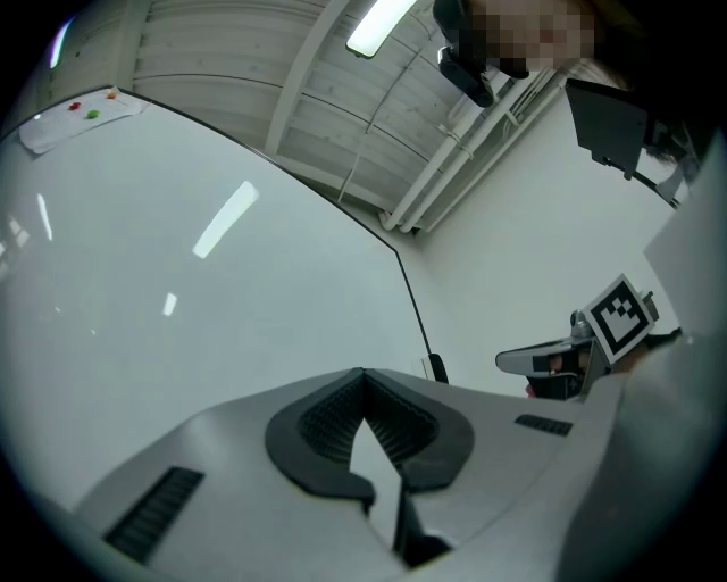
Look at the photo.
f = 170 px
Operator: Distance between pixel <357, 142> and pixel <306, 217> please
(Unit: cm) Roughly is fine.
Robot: 141 cm
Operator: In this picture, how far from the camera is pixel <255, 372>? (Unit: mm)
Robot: 170 mm
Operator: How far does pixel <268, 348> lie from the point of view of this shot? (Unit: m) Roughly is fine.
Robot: 0.20 m
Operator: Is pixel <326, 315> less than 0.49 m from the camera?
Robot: yes
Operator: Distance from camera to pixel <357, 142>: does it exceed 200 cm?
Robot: no
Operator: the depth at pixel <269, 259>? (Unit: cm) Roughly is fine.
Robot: 26 cm
